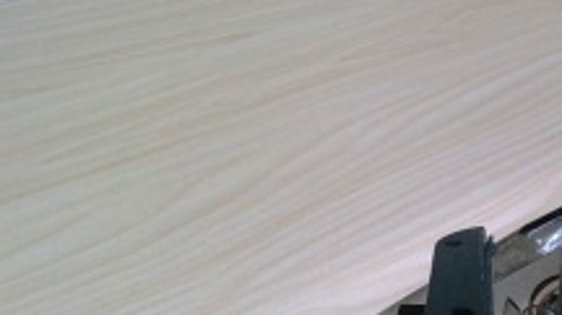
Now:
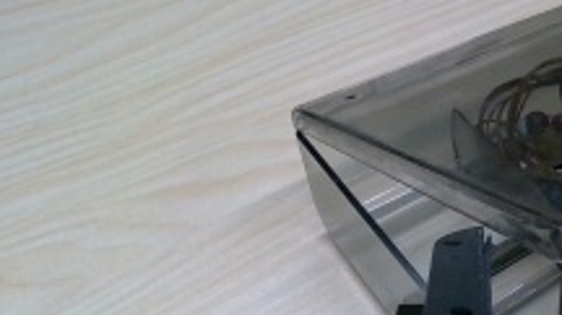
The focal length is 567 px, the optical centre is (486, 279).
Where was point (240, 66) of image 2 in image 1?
[307, 226]
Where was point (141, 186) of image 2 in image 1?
out of view
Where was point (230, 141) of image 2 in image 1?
[302, 307]
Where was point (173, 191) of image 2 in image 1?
out of view
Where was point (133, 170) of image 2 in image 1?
out of view
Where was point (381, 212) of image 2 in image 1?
out of view
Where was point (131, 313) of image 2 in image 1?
out of view
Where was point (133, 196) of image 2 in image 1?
out of view
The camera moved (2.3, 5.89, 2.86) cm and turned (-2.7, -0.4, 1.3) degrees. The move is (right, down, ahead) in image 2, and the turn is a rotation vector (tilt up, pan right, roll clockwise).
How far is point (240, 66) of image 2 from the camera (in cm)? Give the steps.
Same point in image 1: (307, 226)
Lens distortion: small
With the camera's turn undone = (307, 226) rotated by (2.7, 0.4, -1.3) degrees = (309, 203)
Disparity in y = 203 − 66 = 137 px
Pixels from centre = 203 − 279 = -76 px
Depth = (focal length × move down − pixels from centre × move ahead) / disparity = (567 × 5.89 − (-76) × 2.86) / 137 = (3339.63 − (-217.36)) / 137 = 3556.99 / 137 = 26.0 cm
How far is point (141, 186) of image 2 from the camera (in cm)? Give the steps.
Same point in image 1: out of view, so can't triangulate
Depth ≈ 21.4 cm
